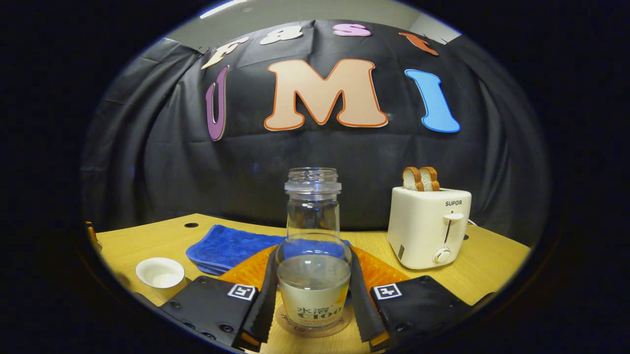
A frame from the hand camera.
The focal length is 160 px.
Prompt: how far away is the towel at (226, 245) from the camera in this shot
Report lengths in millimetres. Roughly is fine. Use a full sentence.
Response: In camera coordinates, the towel at (226, 245) has a depth of 276 mm.

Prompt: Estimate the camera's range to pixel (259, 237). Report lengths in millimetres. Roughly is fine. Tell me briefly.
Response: The camera's distance to pixel (259, 237) comes out to 333 mm.

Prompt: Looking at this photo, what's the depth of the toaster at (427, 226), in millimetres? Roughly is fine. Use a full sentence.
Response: Seen from the camera, the toaster at (427, 226) lies at a depth of 195 mm.

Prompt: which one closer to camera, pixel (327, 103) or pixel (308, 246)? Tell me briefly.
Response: Depth-wise, of pixel (327, 103) and pixel (308, 246), the nearer is pixel (308, 246).

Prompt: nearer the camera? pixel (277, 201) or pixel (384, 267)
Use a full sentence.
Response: Of pixel (277, 201) and pixel (384, 267), nearest the camera position is pixel (384, 267).

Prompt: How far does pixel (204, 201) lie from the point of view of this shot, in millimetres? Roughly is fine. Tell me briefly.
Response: The range from the camera to pixel (204, 201) is 549 mm.

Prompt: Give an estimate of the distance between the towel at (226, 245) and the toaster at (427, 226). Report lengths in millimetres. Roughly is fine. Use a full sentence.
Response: The Euclidean distance from the towel at (226, 245) to the toaster at (427, 226) measures 390 mm.

